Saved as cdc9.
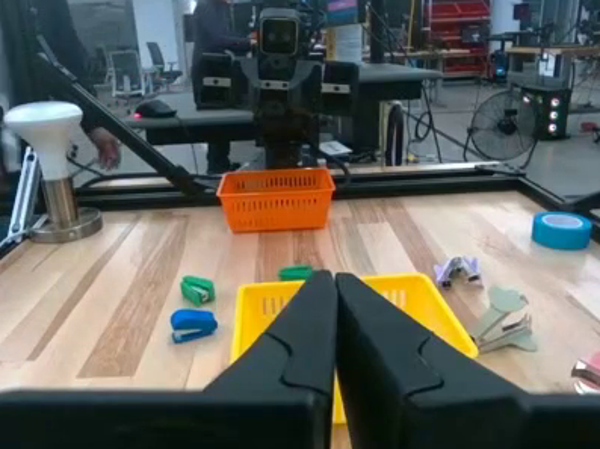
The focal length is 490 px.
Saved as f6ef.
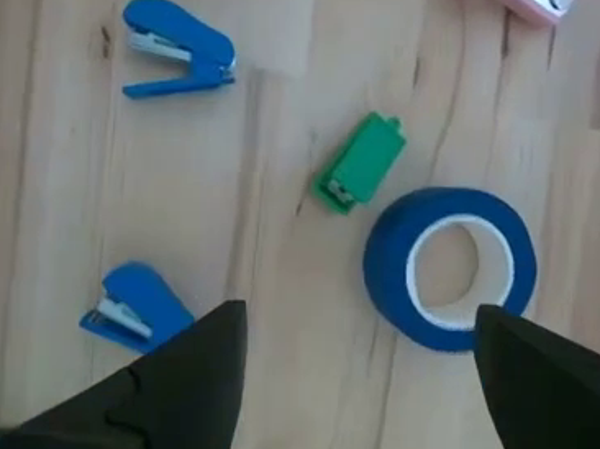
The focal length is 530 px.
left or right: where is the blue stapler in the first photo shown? Left
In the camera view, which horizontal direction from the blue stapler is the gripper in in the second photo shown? Right
